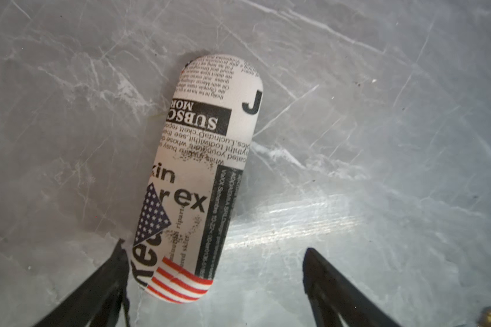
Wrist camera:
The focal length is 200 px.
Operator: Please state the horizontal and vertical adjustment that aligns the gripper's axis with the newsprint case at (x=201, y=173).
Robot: left 10 millimetres, up 21 millimetres
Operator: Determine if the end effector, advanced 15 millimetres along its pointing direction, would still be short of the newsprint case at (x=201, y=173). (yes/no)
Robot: yes
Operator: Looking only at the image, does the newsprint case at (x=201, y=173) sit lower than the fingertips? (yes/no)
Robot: no
